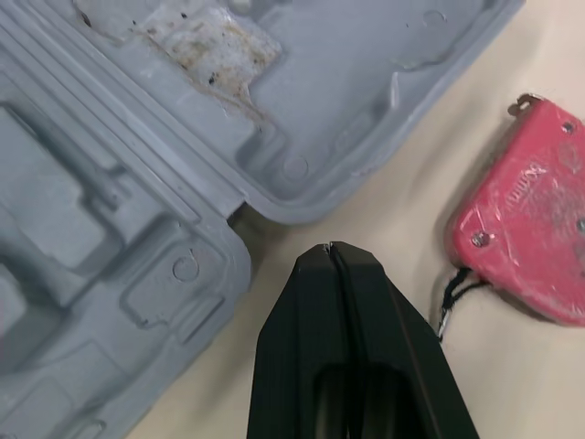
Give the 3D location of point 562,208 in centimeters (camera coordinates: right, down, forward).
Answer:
(8.0, -0.4, 10.7)

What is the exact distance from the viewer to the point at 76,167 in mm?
109

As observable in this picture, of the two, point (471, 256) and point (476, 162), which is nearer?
point (471, 256)

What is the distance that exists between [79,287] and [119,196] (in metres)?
0.030

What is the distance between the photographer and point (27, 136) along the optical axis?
11.1cm

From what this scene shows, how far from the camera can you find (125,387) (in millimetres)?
101

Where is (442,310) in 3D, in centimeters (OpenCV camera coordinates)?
(4.6, 2.8, 11.3)

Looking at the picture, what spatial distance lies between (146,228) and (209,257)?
2.1cm

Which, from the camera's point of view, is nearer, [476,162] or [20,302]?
[20,302]

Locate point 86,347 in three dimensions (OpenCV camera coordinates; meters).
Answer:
(-0.061, 0.036, 0.102)

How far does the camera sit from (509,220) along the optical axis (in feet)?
0.347

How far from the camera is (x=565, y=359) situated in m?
0.111

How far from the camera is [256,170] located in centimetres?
11.5

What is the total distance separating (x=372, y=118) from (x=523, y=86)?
62 millimetres

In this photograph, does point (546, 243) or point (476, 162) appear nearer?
point (546, 243)

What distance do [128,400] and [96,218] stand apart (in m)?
0.053

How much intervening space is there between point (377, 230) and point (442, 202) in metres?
0.025

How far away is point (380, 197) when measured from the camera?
0.399 feet

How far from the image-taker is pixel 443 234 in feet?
0.391

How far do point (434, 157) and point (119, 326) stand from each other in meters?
0.115

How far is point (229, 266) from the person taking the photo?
102 mm
